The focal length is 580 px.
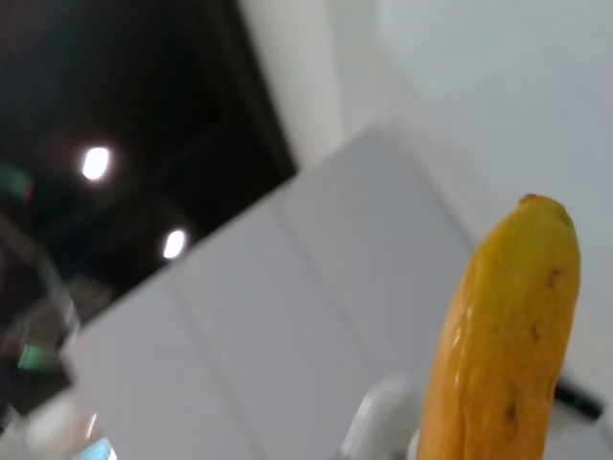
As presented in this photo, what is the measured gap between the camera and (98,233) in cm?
541.2

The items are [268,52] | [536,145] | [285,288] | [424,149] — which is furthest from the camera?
[268,52]

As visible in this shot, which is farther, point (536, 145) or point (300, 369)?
point (300, 369)

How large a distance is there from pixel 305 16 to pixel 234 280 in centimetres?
67.8

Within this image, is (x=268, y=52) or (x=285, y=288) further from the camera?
(x=268, y=52)

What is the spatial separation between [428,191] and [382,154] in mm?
148

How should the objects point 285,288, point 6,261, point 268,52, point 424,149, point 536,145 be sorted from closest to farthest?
point 536,145 < point 424,149 < point 285,288 < point 268,52 < point 6,261

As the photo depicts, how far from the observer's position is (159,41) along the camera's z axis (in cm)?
396.1

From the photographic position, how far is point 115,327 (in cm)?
156.4

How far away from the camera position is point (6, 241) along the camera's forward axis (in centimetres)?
409.9

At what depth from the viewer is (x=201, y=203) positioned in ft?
16.524

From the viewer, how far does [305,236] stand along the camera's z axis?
4.780 feet

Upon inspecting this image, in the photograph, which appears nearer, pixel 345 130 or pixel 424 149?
pixel 424 149

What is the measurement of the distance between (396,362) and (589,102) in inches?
33.87

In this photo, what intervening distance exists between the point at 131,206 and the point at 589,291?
4912 millimetres

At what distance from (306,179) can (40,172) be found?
4.140 metres

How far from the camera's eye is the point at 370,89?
1276mm

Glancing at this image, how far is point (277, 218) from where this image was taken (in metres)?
1.483

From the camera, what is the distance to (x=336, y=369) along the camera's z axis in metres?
1.392

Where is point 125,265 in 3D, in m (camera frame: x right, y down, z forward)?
(-1.784, 0.326, 5.561)

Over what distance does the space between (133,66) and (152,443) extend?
328.8 cm

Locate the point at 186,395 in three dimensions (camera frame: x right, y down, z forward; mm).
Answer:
(-321, 415, 1480)

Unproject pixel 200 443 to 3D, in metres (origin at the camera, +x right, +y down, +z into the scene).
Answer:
(-0.279, 0.526, 1.452)
